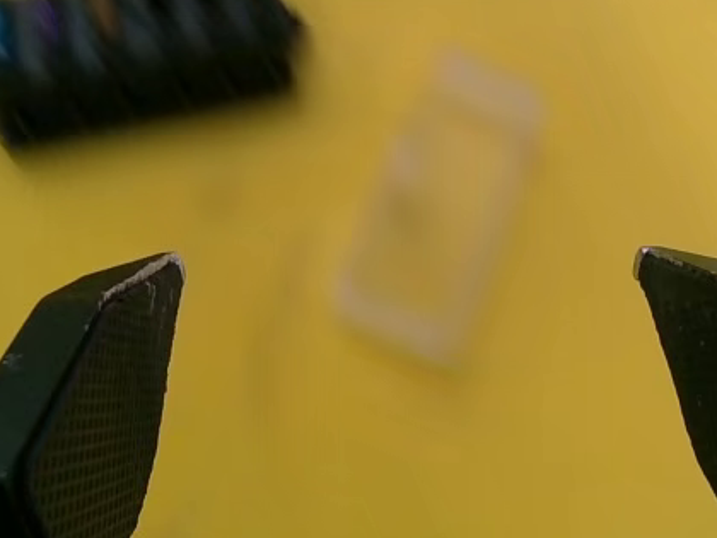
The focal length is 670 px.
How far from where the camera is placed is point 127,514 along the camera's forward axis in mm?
79

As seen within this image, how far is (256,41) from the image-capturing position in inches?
7.76

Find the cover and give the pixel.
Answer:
(446,209)

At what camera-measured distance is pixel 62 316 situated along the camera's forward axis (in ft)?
0.23

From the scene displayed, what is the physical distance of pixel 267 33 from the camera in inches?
7.80

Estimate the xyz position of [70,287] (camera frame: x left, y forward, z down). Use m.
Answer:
(0.034, 0.080, 0.002)

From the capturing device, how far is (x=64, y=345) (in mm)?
67

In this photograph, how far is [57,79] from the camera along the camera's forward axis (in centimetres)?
18.4

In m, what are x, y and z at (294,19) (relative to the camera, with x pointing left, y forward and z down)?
(0.020, 0.204, -0.078)

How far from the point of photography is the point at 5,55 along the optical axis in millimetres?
182

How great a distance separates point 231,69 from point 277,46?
16 millimetres

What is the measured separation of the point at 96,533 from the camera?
0.07 metres
